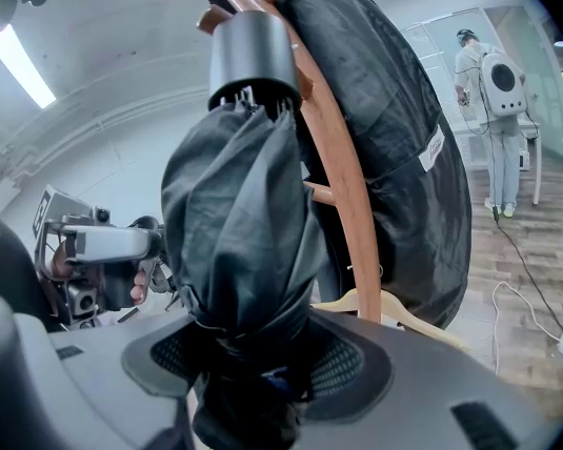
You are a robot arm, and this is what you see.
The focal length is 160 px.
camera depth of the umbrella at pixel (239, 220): 5.9 centimetres.
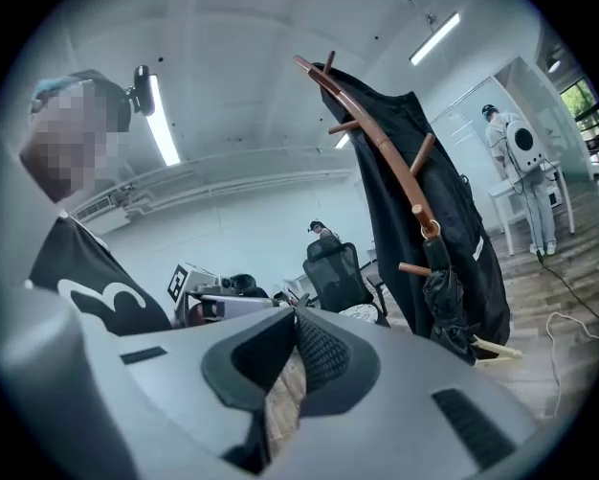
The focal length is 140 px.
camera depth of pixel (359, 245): 410.5 centimetres.
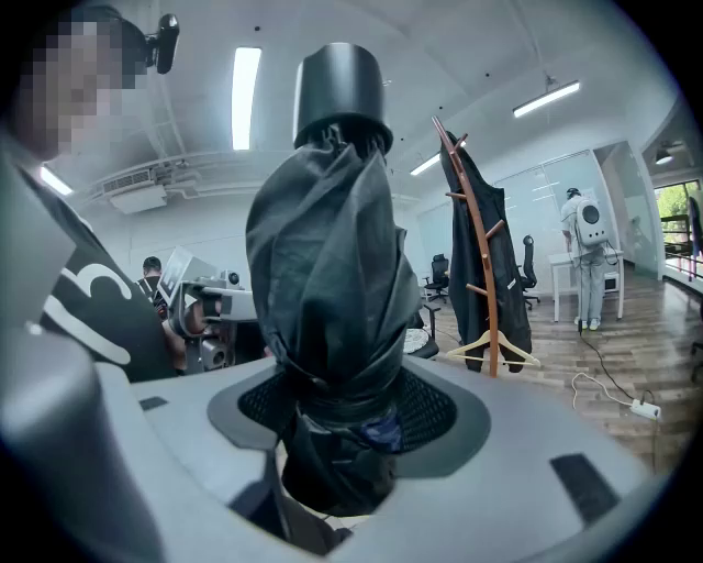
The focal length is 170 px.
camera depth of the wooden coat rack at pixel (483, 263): 52.0 centimetres.
